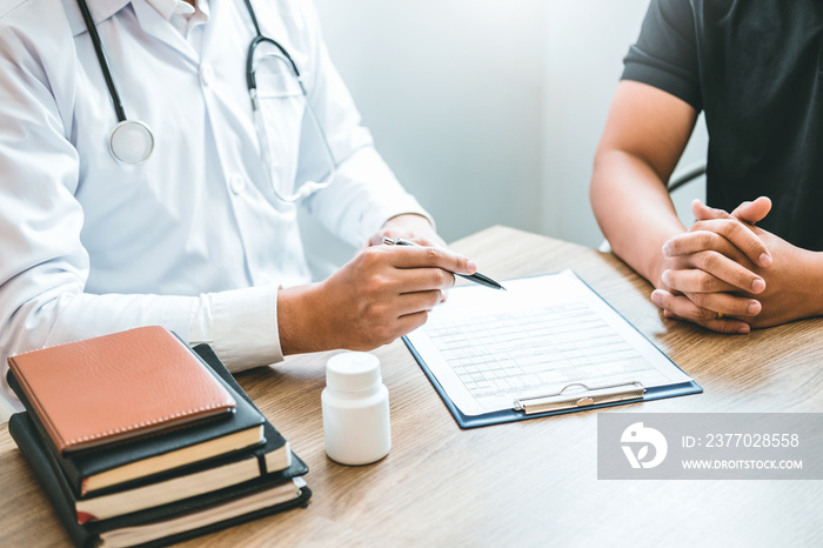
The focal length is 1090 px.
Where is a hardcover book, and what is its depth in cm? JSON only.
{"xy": [167, 443], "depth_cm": 80.2}
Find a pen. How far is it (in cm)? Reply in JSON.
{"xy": [468, 276], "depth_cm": 105.1}
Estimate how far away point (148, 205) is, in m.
1.174
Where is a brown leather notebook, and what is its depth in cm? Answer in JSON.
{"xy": [116, 387], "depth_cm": 84.2}
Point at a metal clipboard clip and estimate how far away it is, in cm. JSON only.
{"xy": [580, 398], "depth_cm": 96.3}
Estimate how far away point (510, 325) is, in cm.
110.7
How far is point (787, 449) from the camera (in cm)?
90.1
